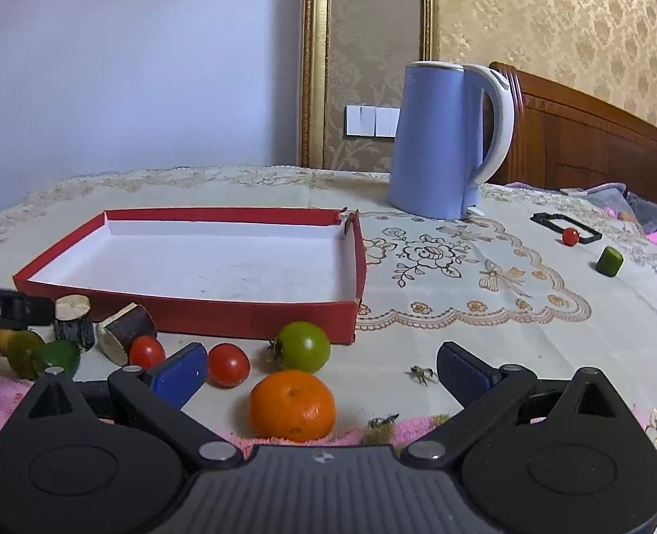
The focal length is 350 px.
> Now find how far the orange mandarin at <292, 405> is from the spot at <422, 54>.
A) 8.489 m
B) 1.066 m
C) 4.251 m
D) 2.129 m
B
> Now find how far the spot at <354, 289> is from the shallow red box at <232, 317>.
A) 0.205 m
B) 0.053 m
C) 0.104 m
C
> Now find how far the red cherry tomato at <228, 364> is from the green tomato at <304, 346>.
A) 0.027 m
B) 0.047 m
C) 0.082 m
B
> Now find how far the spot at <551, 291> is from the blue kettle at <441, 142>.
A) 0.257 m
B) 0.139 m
A
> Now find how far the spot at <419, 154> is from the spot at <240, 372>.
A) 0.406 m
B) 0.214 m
A
